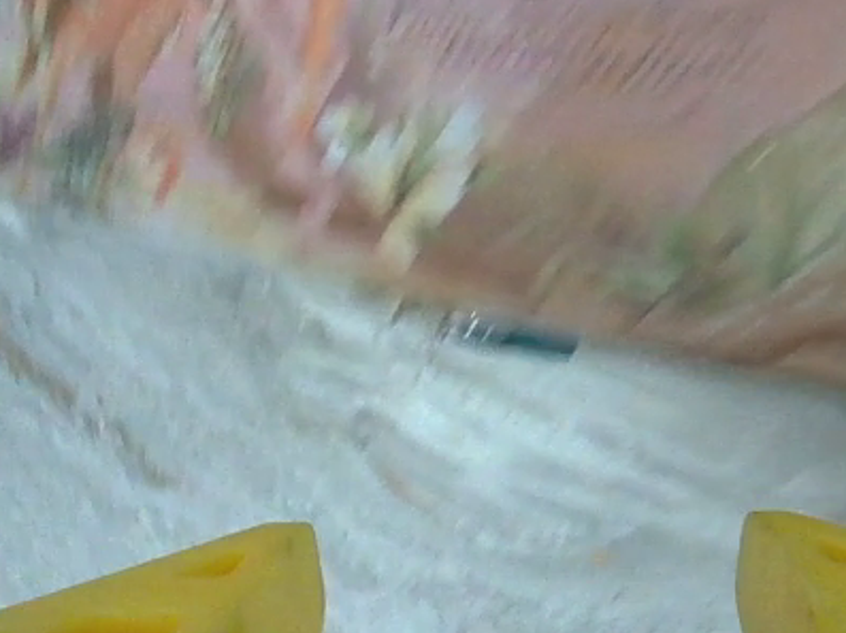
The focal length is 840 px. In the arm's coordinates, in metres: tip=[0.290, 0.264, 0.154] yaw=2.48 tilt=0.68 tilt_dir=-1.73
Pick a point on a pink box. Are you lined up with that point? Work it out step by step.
Pink box: at (689, 52)
Where the gripper would land if it went straight down: (717, 441)
Offset right in the picture ≈ 0.012 m (as if seen from straight overhead; perspective puts the point's pixel left of the landing spot)
Offset up in the picture ≈ 0.075 m
Picture right, in the arm's axes = (cos(yaw), sin(yaw)) = (cos(2.48), sin(2.48)) = (-0.789, 0.614)
Picture up, in the arm's axes = (-sin(yaw), cos(yaw)) = (-0.614, -0.789)
Move = offset right × picture right + offset up × picture up = 0.012 × (-0.789, 0.614) + 0.075 × (-0.614, -0.789) = (-0.056, -0.052) m
Target = tip + move = (0.290, 0.264) + (-0.056, -0.052) = (0.234, 0.212) m
Distance to move = √((-0.056)² + (-0.052)²) = 0.076 m
Lined up (within 0.02 m)? 0.076 ≥ 0.02, so no
